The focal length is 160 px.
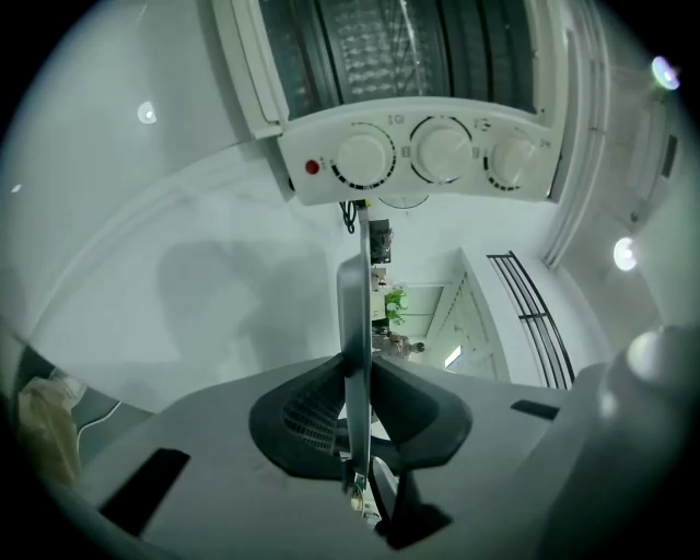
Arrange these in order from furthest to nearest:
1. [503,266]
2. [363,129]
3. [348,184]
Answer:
[503,266], [348,184], [363,129]

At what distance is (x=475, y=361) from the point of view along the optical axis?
259.6 cm

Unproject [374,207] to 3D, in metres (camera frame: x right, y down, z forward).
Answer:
(0.381, -1.235, 2.723)

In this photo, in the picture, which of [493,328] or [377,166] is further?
[493,328]

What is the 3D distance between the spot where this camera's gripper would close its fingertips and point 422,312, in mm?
5496

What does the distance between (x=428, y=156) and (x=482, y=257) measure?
357.6cm

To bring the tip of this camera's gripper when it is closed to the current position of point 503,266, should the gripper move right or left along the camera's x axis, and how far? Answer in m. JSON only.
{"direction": "right", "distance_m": 3.042}

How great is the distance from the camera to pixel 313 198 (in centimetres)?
15.1

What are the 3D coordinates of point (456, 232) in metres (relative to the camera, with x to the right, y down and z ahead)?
(1.983, -0.875, 2.791)

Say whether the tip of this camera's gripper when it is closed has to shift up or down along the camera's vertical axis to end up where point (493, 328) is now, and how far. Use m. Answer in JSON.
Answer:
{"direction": "down", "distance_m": 0.661}

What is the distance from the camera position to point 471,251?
9.411ft

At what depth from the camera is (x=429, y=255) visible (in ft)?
10.733

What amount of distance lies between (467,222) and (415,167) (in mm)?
3375

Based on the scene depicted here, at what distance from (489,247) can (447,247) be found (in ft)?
3.121

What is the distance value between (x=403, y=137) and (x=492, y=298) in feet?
9.674

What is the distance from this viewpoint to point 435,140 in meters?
0.090

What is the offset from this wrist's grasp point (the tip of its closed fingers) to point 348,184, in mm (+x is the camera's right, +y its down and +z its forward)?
(-12, -137, 24)

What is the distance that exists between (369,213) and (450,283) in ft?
8.740

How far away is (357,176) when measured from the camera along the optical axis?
0.121 meters

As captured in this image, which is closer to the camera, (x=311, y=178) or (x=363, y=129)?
(x=363, y=129)

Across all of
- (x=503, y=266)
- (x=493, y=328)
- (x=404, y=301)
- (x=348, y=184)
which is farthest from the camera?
(x=503, y=266)

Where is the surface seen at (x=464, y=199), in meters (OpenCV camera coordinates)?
(1.900, -1.341, 2.343)

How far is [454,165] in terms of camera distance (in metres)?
0.098

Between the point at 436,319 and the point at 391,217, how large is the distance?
154.37 inches

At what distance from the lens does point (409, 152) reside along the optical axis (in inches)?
4.15

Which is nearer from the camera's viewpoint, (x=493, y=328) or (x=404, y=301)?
(x=404, y=301)

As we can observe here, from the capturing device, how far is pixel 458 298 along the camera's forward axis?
12.239 ft
